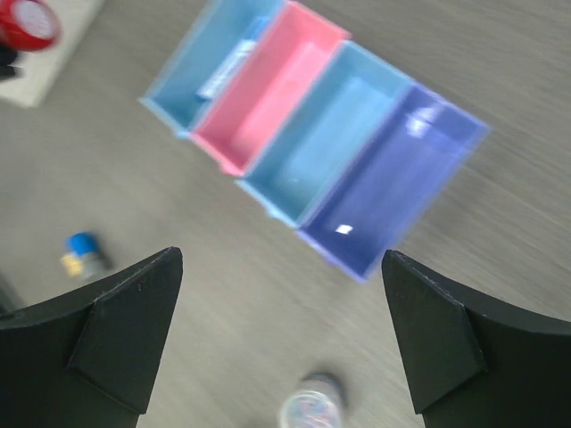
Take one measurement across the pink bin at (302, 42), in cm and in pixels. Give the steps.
Real size ~ 17.0 cm
Opposite edges: (214, 158), (320, 17)
Apparent size = sqrt((320 - 214)**2 + (158 - 17)**2) = 176 px
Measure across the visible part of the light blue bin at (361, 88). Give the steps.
Real size ~ 17.0 cm
Opposite edges: (266, 210), (381, 61)
Apparent size = sqrt((381 - 266)**2 + (210 - 61)**2) = 188 px
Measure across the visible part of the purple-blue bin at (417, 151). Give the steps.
Real size ~ 16.9 cm
Opposite edges: (330, 260), (454, 105)
Apparent size = sqrt((454 - 330)**2 + (260 - 105)**2) = 198 px
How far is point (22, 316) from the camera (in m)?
0.072
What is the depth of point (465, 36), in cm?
36.1
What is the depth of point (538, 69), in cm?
33.9
